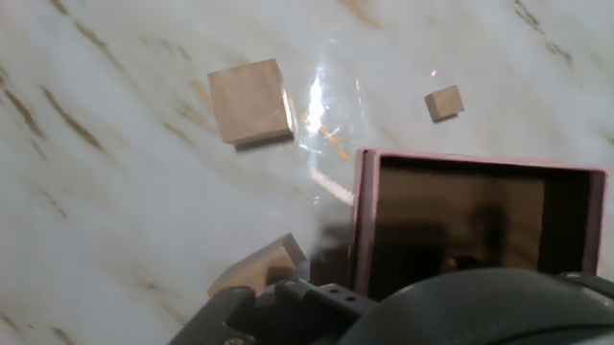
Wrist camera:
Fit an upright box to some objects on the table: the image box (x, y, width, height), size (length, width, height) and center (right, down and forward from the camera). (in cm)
1. wooden block: [425, 85, 39, 38], [2.3, 2.1, 2.1], [10.3, -5.1, 32.9] cm

